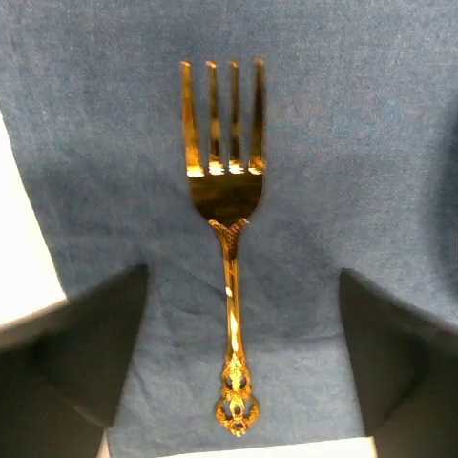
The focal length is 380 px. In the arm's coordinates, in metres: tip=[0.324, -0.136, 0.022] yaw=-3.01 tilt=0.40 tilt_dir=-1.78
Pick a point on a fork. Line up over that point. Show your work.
Fork: at (228, 239)
Where the gripper would land: (239, 267)
Offset right in the image ≈ -0.004 m
Offset up in the image ≈ 0.014 m
Image right, in the arm's axes = (cos(yaw), sin(yaw)) = (cos(-3.01), sin(-3.01)) = (-0.991, -0.131)
Image up, in the arm's axes = (-sin(yaw), cos(yaw)) = (0.131, -0.991)
Move = offset right * image right + offset up * image up = -0.004 * (-0.991, -0.131) + 0.014 * (0.131, -0.991) = (0.006, -0.013) m
Goal = tip + move = (0.324, -0.136) + (0.006, -0.013) = (0.330, -0.149) m
Length of the move = sqrt(0.006^2 + (-0.013)^2) = 0.014 m
Lined up already (within 0.02 m)? 0.014 < 0.02, so yes
